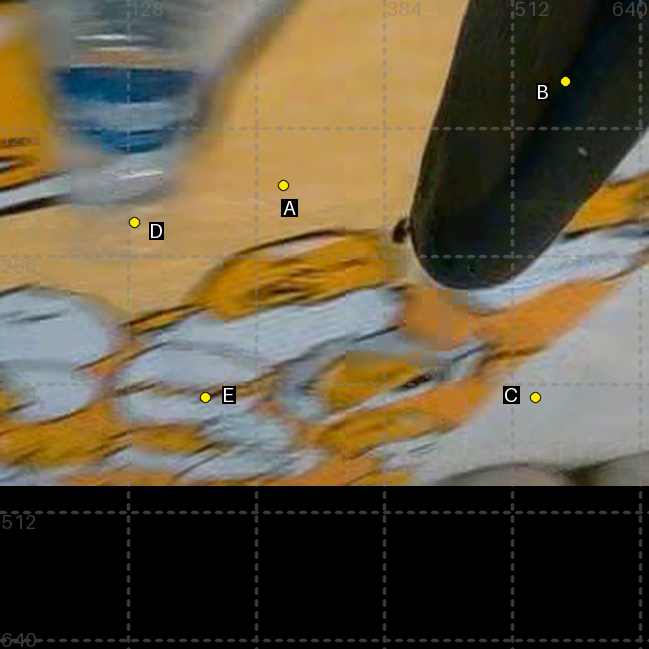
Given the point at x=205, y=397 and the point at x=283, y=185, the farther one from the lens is the point at x=205, y=397.
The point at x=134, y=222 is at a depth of 41.4 cm.
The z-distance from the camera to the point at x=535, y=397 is 84.7 cm.
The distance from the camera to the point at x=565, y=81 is 6.6 cm.
